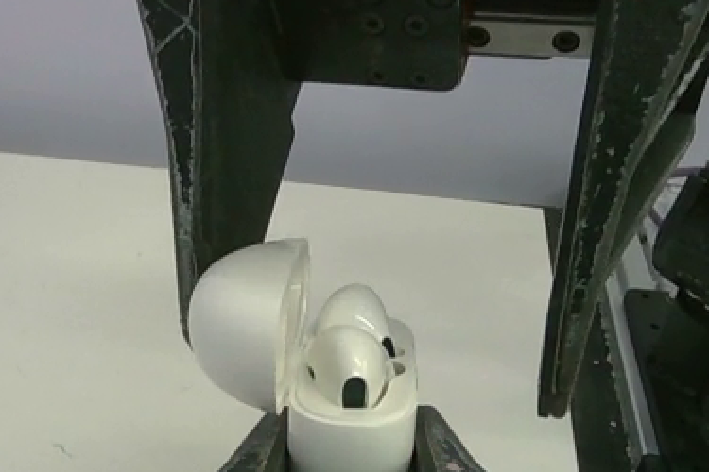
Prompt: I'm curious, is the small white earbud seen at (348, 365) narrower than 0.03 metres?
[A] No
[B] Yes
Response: [B]

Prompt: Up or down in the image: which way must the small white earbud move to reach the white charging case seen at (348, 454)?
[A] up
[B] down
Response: [B]

